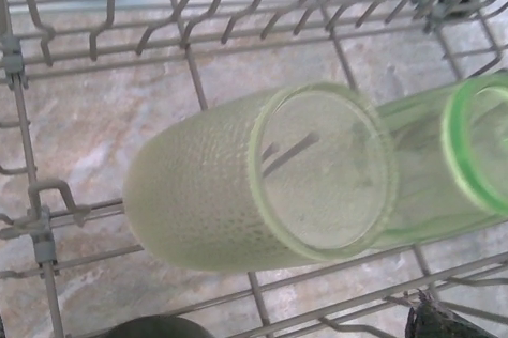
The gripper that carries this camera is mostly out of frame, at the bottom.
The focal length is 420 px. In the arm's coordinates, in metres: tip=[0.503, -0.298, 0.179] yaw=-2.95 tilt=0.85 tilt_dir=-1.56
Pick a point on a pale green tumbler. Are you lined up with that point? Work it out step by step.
Pale green tumbler: at (255, 178)
Spot straight below the gripper: (163, 332)
Error right in the image ≈ 0.017 m
Error up in the image ≈ 0.042 m
Image right, in the arm's axes = (cos(yaw), sin(yaw)) = (cos(-2.95), sin(-2.95)) = (-0.982, -0.190)
Image up, in the arm's axes = (-sin(yaw), cos(yaw)) = (0.190, -0.982)
Move = error right × image right + error up × image up = 0.017 × (-0.982, -0.190) + 0.042 × (0.190, -0.982) = (-0.009, -0.044) m
Target = tip + move = (0.503, -0.298) + (-0.009, -0.044) = (0.494, -0.342) m
Distance to move = √((-0.009)² + (-0.044)²) = 0.045 m
Lined up (within 0.02 m)? 0.045 ≥ 0.02, so no
